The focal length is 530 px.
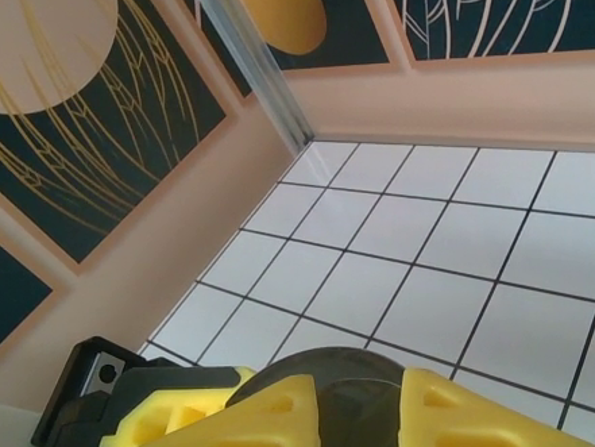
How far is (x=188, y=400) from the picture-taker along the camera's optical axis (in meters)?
0.142

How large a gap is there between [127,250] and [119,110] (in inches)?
7.49

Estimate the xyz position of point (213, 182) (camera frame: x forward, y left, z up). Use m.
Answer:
(0.844, 0.128, 0.063)

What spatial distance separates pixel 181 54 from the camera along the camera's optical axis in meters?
0.777

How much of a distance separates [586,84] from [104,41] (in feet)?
1.936

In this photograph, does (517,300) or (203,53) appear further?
(203,53)

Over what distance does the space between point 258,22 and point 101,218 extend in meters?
0.366

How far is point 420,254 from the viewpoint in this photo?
598 mm

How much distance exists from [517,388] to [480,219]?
8.28 inches

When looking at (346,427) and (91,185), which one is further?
(91,185)

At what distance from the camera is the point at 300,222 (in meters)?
0.746

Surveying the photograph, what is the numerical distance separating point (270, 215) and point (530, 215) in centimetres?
37.4

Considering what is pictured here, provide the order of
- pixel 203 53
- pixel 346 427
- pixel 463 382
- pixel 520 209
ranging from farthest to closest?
pixel 203 53 → pixel 520 209 → pixel 463 382 → pixel 346 427

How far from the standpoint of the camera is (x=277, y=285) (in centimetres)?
67.7

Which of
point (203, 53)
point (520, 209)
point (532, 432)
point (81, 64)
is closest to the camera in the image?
point (532, 432)

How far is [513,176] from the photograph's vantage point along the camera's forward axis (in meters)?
0.613

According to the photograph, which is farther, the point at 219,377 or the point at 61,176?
the point at 61,176

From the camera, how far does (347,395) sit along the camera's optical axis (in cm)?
9.4

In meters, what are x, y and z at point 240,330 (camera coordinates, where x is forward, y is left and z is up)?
(0.651, 0.067, -0.127)

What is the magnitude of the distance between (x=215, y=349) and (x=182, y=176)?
278 mm

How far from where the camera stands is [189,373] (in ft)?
0.486

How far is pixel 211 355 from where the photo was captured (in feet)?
2.111

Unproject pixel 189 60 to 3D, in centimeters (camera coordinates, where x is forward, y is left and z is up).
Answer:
(78.8, 15.6, 23.9)
